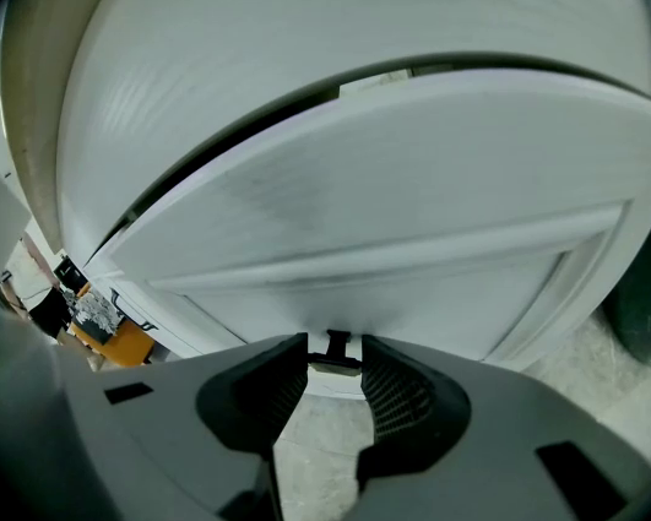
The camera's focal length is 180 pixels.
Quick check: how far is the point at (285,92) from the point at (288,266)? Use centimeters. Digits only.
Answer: 5.6
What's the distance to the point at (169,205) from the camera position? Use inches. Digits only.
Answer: 2.3
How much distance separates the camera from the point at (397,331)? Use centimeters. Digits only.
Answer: 9.8
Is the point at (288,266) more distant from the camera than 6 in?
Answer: No
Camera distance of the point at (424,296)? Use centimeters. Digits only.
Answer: 7.2
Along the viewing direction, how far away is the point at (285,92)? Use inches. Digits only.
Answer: 1.3
